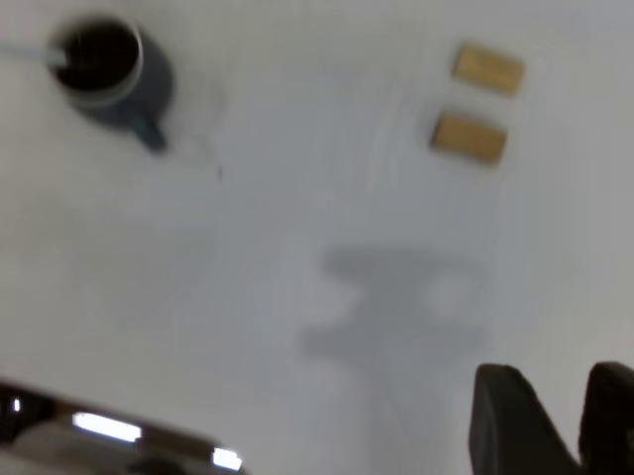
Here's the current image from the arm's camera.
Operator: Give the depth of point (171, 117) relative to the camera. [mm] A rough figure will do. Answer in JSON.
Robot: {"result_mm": 564}
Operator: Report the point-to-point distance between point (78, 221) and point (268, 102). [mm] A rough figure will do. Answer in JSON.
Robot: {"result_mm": 206}
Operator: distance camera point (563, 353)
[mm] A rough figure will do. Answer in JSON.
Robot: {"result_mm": 550}
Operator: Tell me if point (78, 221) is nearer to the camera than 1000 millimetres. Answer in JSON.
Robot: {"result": true}
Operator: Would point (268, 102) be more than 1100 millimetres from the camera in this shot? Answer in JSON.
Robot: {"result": false}
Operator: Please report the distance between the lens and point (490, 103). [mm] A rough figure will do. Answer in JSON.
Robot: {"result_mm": 570}
